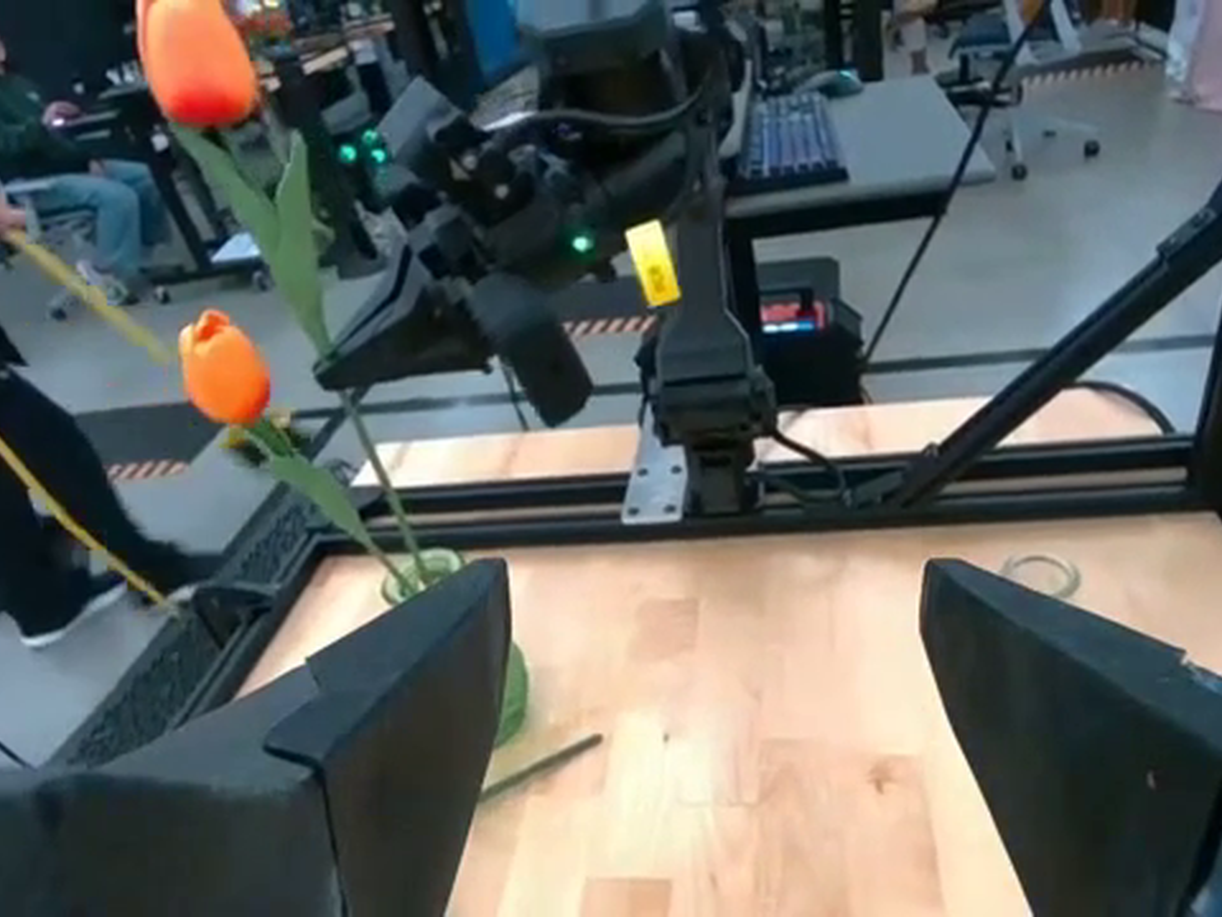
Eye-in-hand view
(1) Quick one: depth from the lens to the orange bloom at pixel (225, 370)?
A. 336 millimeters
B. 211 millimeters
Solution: A. 336 millimeters
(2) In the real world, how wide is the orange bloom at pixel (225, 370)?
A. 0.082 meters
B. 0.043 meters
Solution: B. 0.043 meters
